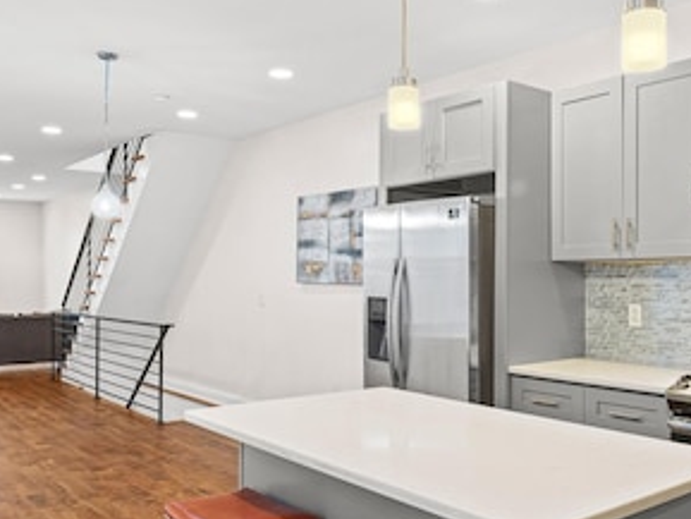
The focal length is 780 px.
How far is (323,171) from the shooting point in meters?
6.66

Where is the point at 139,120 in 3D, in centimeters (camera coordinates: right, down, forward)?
(-174, -120, 726)

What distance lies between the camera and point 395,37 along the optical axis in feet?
15.1

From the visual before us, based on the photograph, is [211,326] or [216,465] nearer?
[216,465]

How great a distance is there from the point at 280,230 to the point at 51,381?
4.60 meters

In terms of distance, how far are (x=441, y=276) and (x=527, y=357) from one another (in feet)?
2.03

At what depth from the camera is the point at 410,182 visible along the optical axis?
4544 mm

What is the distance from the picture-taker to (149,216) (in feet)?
27.6

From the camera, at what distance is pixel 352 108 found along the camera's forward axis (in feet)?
20.8

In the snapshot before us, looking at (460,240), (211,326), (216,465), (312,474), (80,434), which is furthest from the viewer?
(211,326)

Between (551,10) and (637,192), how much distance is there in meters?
1.08

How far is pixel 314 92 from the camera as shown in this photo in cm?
598

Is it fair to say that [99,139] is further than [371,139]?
Yes

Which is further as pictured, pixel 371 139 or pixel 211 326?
pixel 211 326

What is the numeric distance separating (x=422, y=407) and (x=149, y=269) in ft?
22.2

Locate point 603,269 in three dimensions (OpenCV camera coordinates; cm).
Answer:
(141, 5, 406)

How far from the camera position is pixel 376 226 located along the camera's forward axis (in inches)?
178

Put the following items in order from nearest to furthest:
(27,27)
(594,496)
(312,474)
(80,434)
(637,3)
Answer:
(594,496), (637,3), (312,474), (27,27), (80,434)

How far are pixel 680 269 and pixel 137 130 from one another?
5510mm

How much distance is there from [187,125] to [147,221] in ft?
4.60

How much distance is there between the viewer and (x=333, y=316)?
20.9ft

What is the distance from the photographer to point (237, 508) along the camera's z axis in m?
2.34

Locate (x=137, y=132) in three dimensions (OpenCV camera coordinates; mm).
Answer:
(-1900, -1179, 7832)
